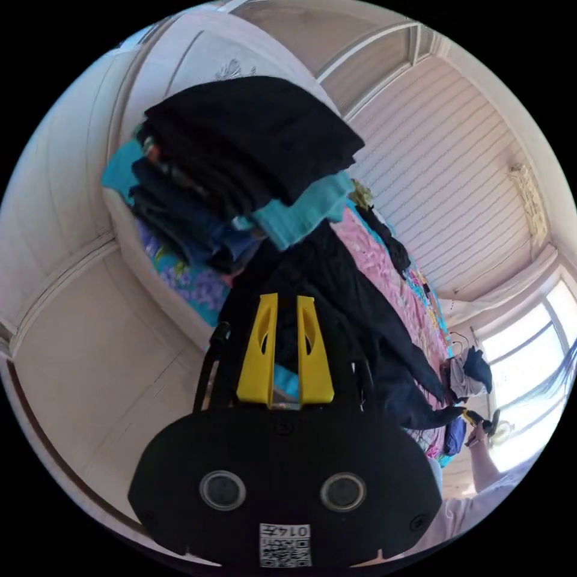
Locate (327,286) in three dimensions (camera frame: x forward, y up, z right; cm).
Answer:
(35.2, 1.7, 7.5)

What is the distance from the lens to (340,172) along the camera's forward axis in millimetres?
290

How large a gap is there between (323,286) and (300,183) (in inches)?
8.59

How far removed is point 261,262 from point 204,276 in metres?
0.11

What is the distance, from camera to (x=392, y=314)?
511mm

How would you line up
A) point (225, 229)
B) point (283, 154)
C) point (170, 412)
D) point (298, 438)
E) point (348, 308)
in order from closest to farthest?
point (298, 438)
point (283, 154)
point (225, 229)
point (348, 308)
point (170, 412)

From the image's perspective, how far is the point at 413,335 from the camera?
0.68 metres

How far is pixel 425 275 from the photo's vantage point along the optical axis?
6.060ft

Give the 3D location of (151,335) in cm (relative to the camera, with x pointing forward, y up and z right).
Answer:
(63.6, -19.6, -67.8)

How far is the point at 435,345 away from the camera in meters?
0.82

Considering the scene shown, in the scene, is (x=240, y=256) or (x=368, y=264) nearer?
(x=240, y=256)

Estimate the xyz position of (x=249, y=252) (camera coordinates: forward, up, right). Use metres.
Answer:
(0.276, 0.072, -0.072)

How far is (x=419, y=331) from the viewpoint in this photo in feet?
2.43

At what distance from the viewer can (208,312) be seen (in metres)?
0.29

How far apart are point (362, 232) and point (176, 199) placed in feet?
2.71

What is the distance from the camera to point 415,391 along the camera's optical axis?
44.7cm

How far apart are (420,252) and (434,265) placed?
29.5cm

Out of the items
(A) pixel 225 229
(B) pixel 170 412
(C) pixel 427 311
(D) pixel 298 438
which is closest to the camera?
(D) pixel 298 438

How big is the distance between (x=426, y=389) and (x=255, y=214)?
0.88m

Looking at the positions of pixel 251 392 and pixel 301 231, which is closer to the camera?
pixel 251 392

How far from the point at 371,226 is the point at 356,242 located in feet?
1.59

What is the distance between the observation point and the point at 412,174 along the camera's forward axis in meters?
1.20
